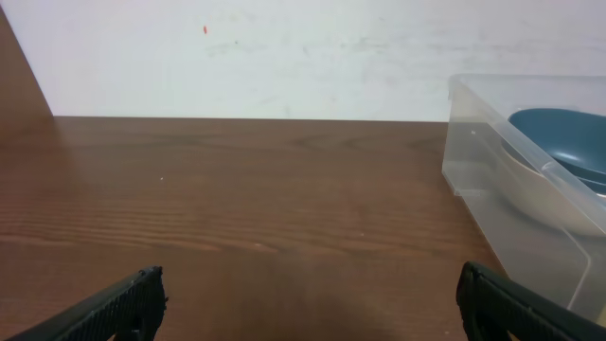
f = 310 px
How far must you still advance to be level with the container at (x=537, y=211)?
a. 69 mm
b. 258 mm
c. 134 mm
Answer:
c.
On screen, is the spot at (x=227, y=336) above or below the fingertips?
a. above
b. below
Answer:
b.
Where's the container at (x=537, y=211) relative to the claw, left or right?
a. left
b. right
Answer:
b.
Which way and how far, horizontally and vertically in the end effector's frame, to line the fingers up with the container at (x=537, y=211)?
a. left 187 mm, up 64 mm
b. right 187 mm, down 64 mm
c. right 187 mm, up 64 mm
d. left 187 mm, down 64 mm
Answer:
b.
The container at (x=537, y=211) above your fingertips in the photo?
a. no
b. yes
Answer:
b.
